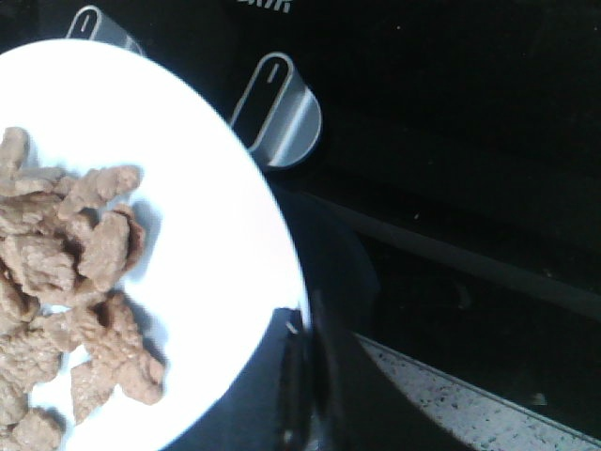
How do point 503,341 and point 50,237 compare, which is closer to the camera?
Weighing point 503,341 against point 50,237 for camera distance, the nearer is point 50,237.
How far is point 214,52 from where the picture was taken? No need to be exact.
In this image, the depth of point 214,52 is roughly 24cm.
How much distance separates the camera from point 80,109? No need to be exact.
The scene depth at point 80,109 is 15cm.
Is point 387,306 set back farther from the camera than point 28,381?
yes
